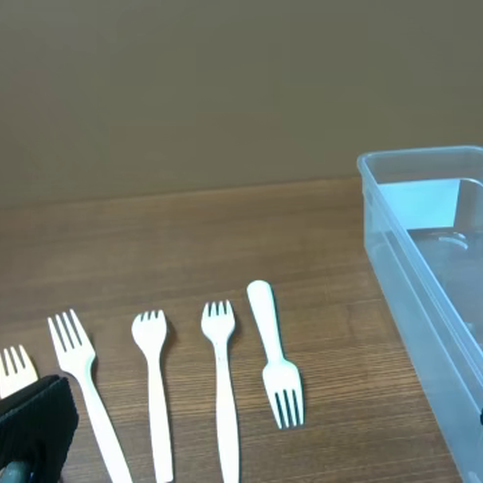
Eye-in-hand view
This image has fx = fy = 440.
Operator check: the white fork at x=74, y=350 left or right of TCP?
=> I'd say left.
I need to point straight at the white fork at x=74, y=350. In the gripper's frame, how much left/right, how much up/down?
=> It's 170 millimeters left and 163 millimeters down in the gripper's frame.
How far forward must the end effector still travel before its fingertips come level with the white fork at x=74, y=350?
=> Approx. 209 millimeters.
